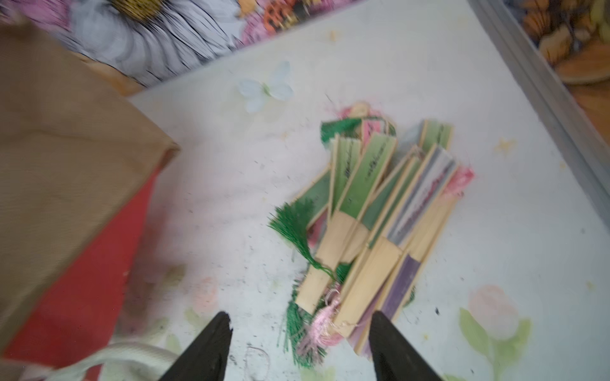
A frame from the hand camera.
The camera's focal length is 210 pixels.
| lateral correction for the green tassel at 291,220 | left |
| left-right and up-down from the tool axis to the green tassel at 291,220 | left 1.3 cm and down 5.6 cm |
